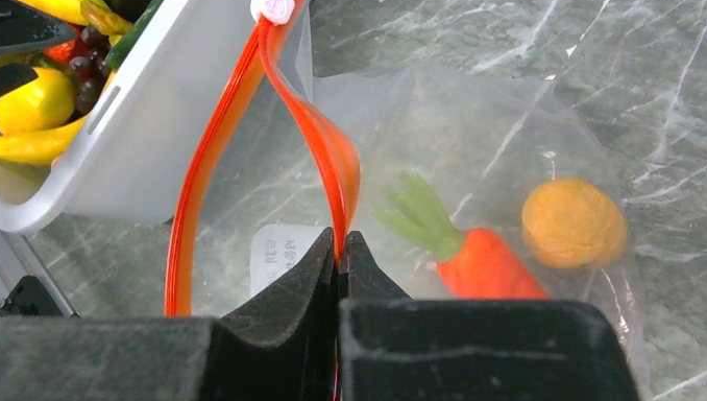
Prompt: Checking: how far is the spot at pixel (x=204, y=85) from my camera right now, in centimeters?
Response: Depth: 37.4cm.

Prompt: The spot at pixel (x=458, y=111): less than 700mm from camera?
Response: Yes.

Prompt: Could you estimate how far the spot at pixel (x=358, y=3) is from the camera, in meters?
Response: It's roughly 0.433m from the lens.

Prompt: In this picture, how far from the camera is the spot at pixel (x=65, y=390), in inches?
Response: Estimated at 1.3in.

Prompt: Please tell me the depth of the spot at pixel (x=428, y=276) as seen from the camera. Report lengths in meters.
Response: 0.345m, roughly.

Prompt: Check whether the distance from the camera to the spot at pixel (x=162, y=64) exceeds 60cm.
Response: No.

